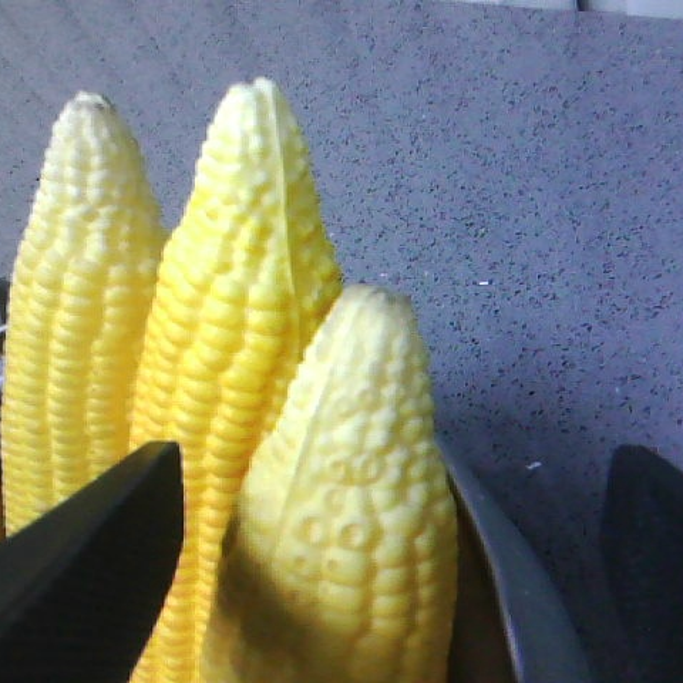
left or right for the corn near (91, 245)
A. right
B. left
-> B
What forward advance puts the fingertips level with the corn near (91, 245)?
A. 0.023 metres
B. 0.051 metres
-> B
